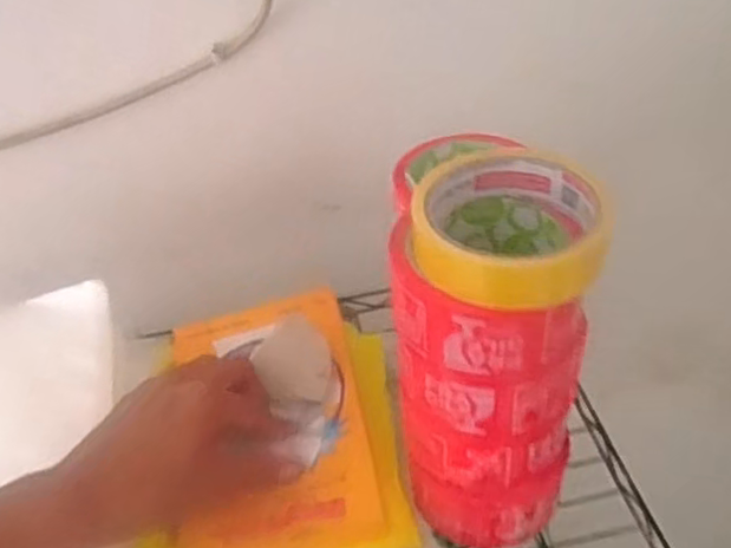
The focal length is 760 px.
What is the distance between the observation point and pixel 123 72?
565mm

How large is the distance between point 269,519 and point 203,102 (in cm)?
32.4

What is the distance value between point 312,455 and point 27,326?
0.216m

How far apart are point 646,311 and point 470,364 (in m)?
0.802

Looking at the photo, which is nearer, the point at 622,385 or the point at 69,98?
the point at 69,98

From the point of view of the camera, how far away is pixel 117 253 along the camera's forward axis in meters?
0.650

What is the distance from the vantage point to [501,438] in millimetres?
400

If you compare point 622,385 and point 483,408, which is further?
point 622,385

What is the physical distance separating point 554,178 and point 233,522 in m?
0.268

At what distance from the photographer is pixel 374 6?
0.578 m

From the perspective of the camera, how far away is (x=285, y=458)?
1.552 ft

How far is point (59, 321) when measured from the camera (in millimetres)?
521

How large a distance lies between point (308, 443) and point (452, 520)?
10.0 cm

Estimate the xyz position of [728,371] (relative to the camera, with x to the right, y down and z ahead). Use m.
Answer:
(0.520, 0.140, 1.096)

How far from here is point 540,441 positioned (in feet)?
1.368

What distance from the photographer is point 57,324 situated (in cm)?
52.0

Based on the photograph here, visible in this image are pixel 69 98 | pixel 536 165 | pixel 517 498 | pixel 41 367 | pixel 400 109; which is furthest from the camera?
pixel 400 109

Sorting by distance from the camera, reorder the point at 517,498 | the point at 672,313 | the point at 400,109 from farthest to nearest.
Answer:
the point at 672,313, the point at 400,109, the point at 517,498

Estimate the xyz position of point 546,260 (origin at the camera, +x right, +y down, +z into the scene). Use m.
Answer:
(0.082, -0.006, 0.346)

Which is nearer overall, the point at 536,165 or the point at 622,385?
the point at 536,165

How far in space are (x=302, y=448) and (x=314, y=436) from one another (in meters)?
0.011

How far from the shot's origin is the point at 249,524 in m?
0.448

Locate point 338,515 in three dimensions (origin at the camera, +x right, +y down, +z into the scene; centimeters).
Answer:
(-1.6, 13.9, 43.9)
